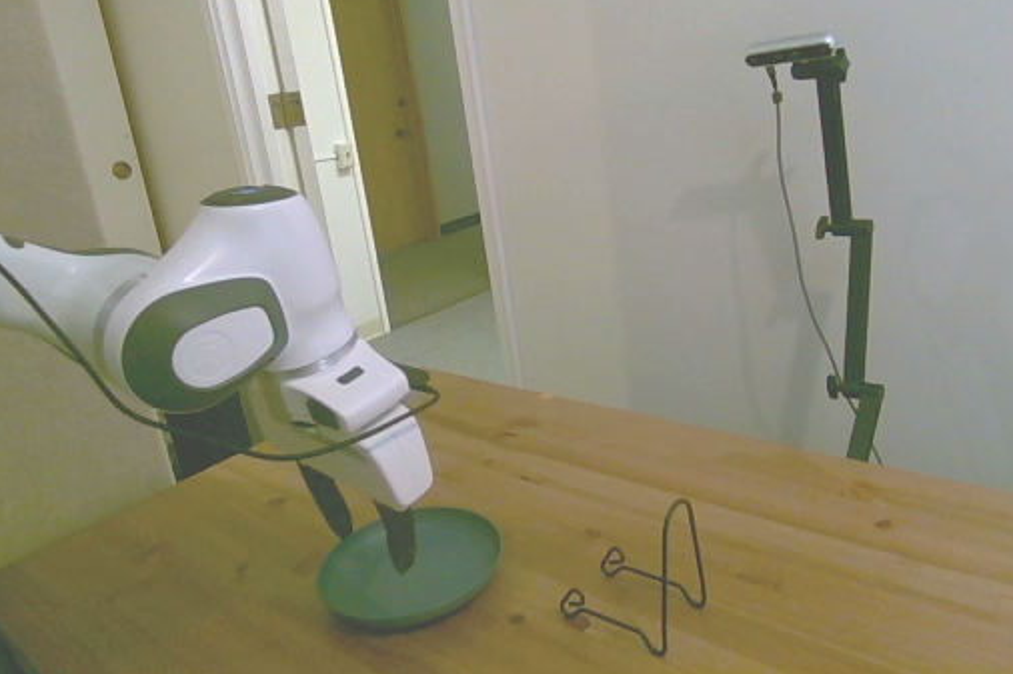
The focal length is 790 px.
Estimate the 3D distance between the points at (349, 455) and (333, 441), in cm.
2.3
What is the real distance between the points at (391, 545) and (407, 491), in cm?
9.6
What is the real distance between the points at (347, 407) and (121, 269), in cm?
19.1
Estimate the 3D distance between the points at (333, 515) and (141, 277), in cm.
29.9
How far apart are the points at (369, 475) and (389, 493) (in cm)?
2.4
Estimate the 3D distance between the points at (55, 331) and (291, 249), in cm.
18.1
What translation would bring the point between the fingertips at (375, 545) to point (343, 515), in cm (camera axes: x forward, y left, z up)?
1.7, 3.4, 2.2
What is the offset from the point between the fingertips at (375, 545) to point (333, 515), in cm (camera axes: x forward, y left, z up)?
0.8, 4.1, 2.5
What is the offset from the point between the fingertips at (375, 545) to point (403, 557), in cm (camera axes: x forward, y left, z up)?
-4.1, -3.3, 0.3
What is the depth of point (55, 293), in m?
0.560
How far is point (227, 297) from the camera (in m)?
0.525
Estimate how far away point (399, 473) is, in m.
0.596
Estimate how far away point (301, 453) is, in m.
0.691
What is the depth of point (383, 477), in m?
0.595
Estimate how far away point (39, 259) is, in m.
0.548
